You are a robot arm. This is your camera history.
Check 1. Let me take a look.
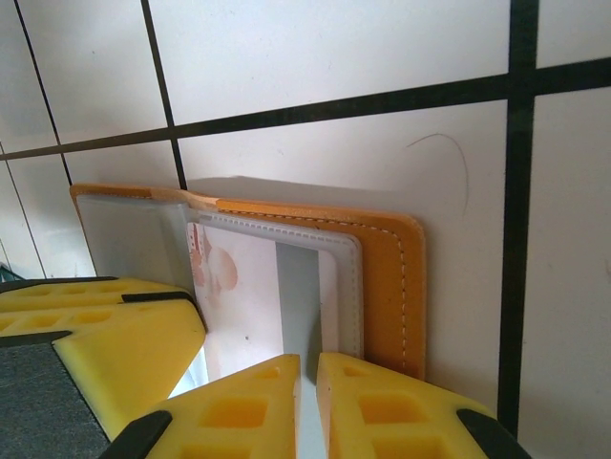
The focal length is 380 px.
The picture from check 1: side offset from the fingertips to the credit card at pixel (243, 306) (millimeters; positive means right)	-20
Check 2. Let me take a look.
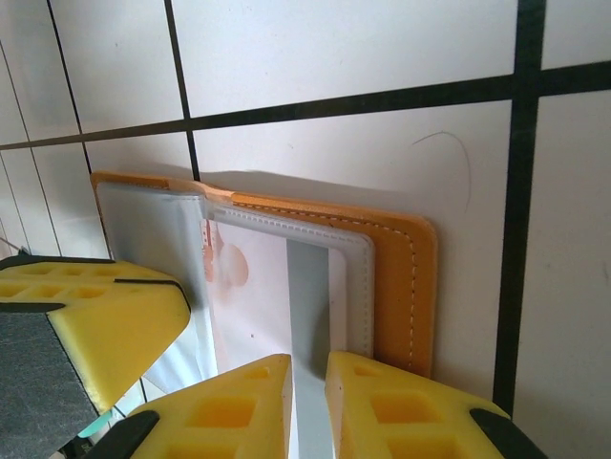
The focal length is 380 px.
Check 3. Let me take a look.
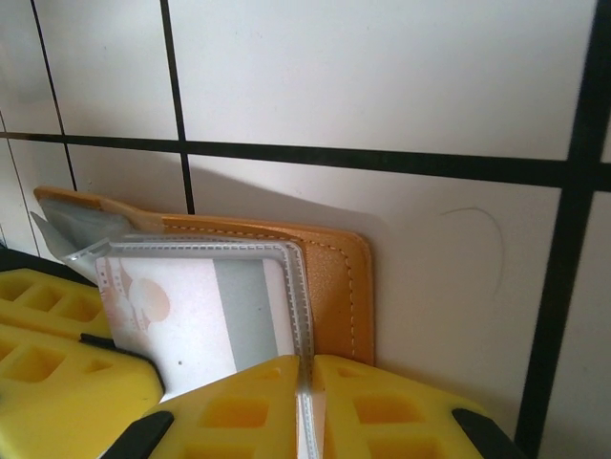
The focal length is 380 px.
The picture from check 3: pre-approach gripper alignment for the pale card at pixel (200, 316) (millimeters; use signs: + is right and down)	-29, -10
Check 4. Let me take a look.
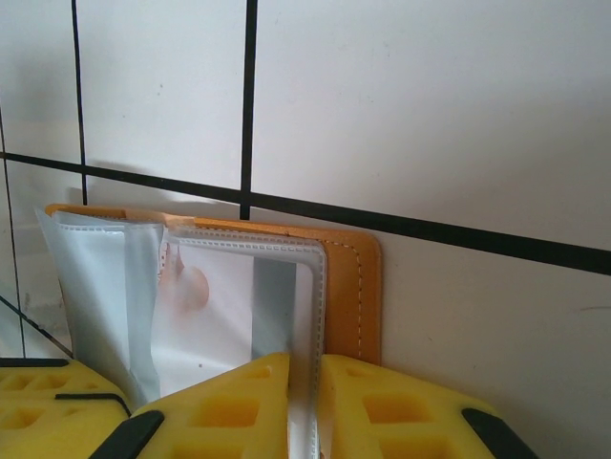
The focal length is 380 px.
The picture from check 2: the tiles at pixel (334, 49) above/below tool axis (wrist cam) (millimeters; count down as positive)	-72
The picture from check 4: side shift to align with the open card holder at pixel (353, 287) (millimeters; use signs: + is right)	8
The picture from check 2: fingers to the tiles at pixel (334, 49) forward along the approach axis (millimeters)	23
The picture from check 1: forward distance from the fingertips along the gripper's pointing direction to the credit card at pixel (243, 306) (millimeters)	19
